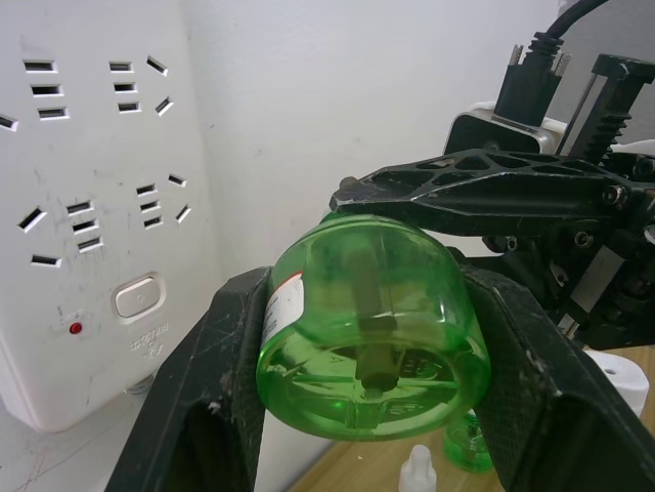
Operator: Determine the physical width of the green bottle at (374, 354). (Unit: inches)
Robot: 1.5 inches
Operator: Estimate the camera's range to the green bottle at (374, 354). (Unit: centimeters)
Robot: 6.7 centimeters
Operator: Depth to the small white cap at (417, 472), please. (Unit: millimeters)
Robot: 285 millimeters
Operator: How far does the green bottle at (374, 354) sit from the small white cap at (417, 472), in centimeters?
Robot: 26.8 centimeters
